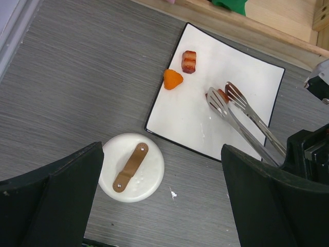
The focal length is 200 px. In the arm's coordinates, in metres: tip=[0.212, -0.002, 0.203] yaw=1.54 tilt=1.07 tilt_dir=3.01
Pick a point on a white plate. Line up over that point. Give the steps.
White plate: pixel (185, 121)
Going straight down, the gripper lands at: (142, 154)
Gap right in the picture ~ 0.073 m
Gap up in the picture ~ 0.058 m
Picture right, in the arm's axes = (cos(yaw), sin(yaw)) = (cos(1.54), sin(1.54)) = (0.031, 1.000)
Picture up, in the arm's axes = (-sin(yaw), cos(yaw)) = (-1.000, 0.031)
Move = gap right * picture right + gap up * picture up = 0.073 * (0.031, 1.000) + 0.058 * (-1.000, 0.031) = (-0.056, 0.075) m
Target = tip + move = (0.212, -0.002) + (-0.056, 0.075) = (0.156, 0.073) m
Length of the move = sqrt((-0.056)**2 + 0.075**2) = 0.094 m
Lined up before moving (within 0.02 m)? 0.094 >= 0.02, so no
